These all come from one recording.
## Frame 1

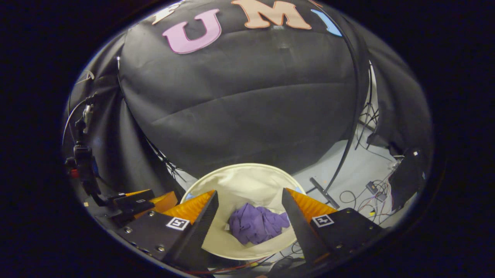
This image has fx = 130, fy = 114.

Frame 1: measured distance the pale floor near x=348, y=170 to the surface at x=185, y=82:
1.427 meters
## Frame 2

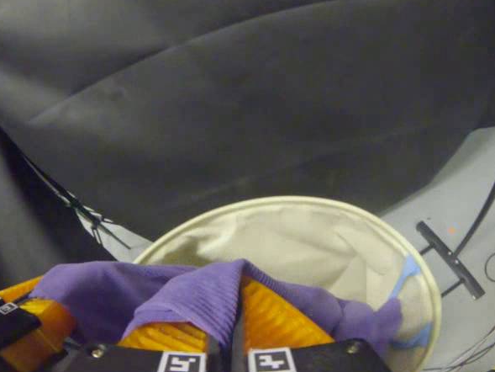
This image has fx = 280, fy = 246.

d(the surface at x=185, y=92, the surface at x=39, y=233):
0.515 meters
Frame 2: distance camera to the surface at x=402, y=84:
0.492 meters
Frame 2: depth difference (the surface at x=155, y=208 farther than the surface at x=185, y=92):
0.193 meters
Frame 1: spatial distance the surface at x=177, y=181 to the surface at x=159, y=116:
0.493 meters
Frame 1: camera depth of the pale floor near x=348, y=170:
0.863 meters
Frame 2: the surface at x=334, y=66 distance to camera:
0.455 meters
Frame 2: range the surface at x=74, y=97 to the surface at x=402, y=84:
0.707 meters
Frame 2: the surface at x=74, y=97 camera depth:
0.436 meters
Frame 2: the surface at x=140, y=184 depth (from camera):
0.601 meters
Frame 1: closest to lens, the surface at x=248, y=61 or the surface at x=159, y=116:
The surface at x=248, y=61
